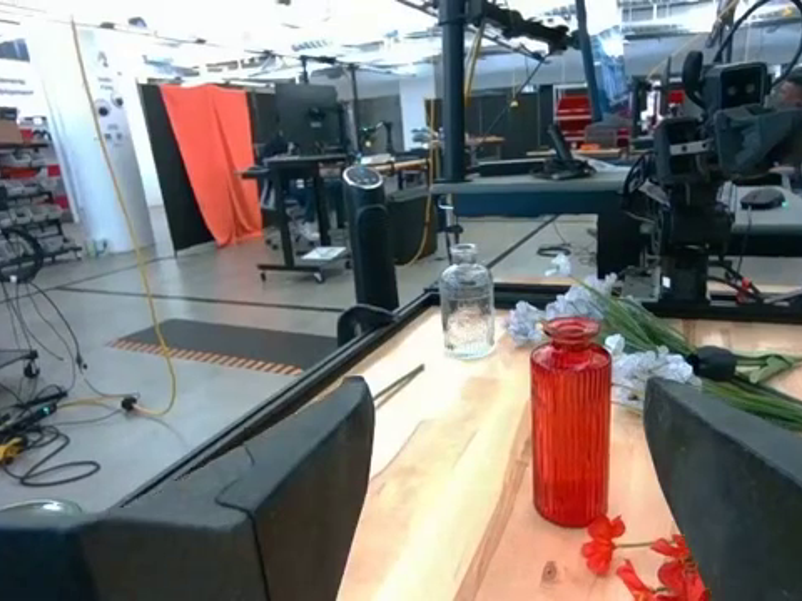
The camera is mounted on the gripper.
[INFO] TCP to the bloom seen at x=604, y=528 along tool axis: 0.168 metres.
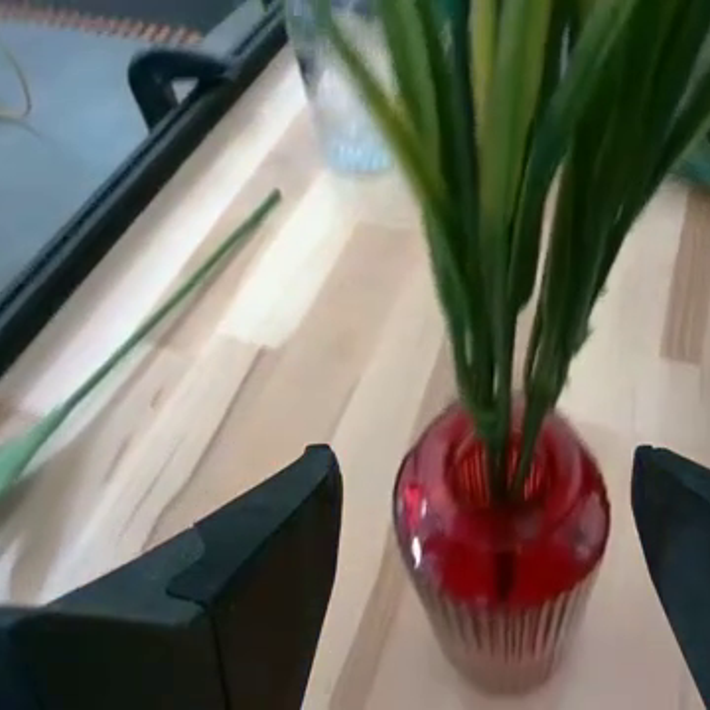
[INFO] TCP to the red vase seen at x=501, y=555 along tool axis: 0.013 metres.
